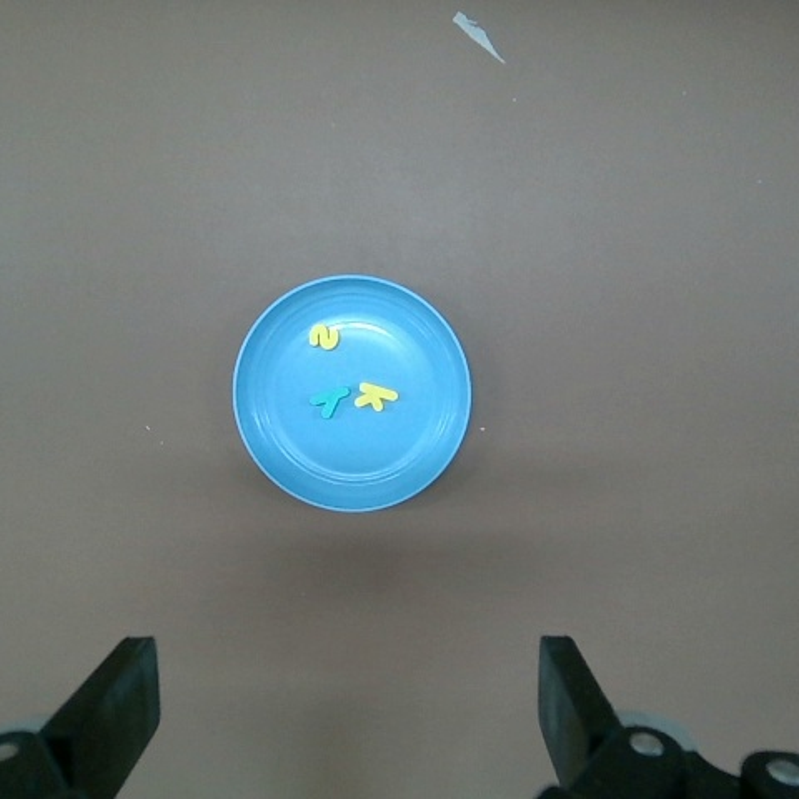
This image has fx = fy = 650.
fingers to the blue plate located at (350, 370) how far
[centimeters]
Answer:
The blue plate located at (350, 370) sits 39.7 cm from the gripper's fingertips.
